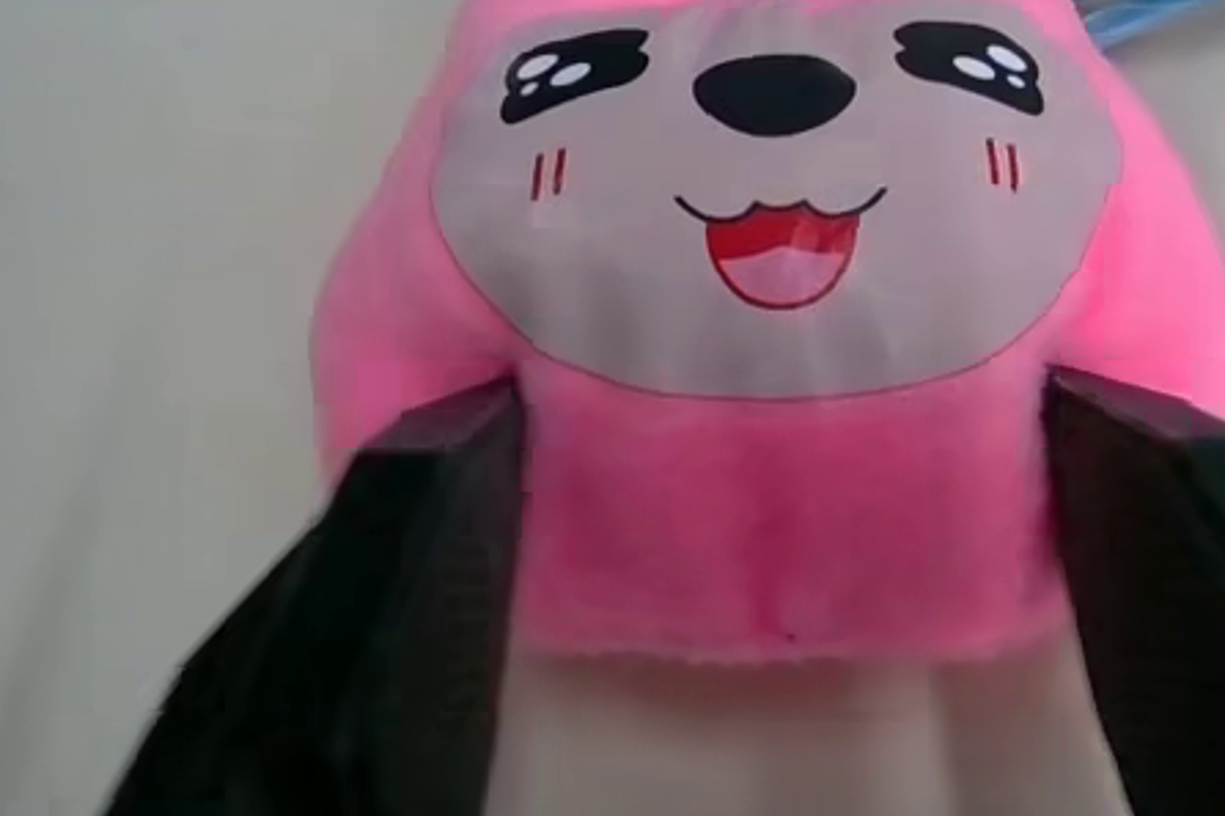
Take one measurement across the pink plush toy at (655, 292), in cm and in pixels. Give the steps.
Real span ~ 8.9 cm
Edges: (313, 341), (1203, 216)
Span in the image = sqrt((1203 - 313)**2 + (341 - 216)**2) = 899 px
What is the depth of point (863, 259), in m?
0.09
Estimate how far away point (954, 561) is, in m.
0.10
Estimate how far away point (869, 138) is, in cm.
9.6
